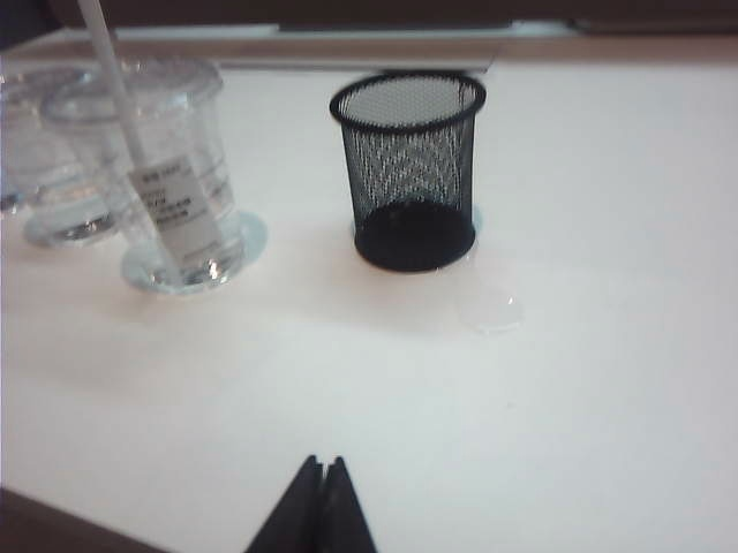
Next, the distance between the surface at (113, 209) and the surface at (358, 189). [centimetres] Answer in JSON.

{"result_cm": 14.3}

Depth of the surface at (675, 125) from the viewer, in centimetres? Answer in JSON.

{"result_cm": 46.0}

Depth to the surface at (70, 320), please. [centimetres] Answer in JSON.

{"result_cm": 33.3}

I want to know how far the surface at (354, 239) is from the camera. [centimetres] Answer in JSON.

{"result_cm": 35.9}

